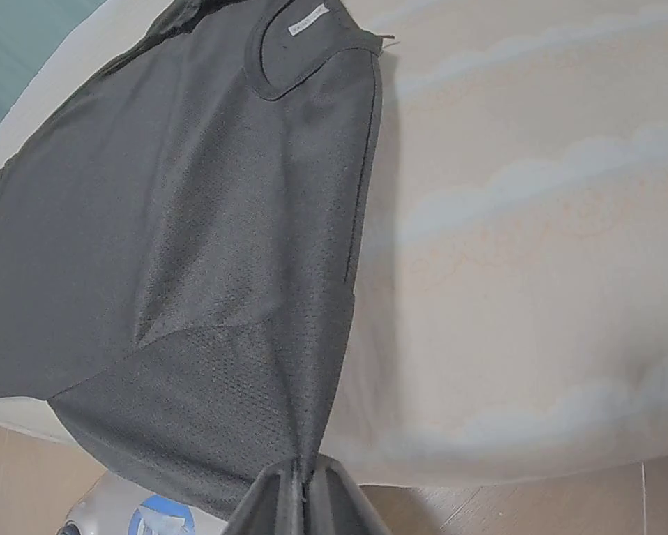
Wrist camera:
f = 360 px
How much distance separates the camera from pixel (619, 194)?
103 mm.

If you measured from the camera, would pixel (183, 1) or pixel (31, 119) be closer?
Pixel (183, 1).

Say which is nearer to the lens: pixel (87, 211) or pixel (285, 240).
Pixel (285, 240).

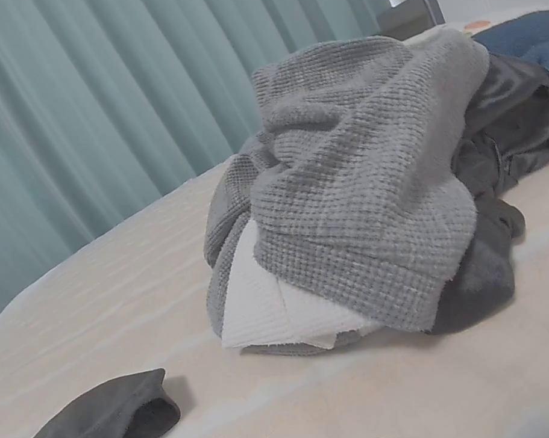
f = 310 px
How much distance separates the camera from pixel (301, 34)?
1294 mm.

If you measured from the camera, would pixel (420, 430) or pixel (405, 73) be closer?
Pixel (420, 430).

Say which is nearer to the lens: pixel (179, 391) or pixel (377, 429).
Pixel (377, 429).

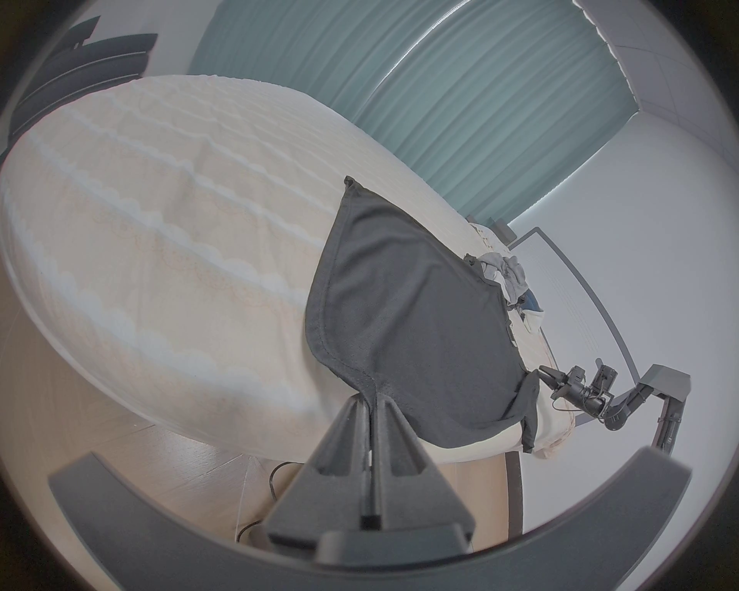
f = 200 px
How much distance separates the camera from pixel (368, 288)?
208 mm.

If you measured from the camera, would pixel (499, 149) or pixel (485, 345) be closer?
Pixel (485, 345).

Say which is nearer to the lens: pixel (535, 348) or pixel (411, 176).
Pixel (535, 348).

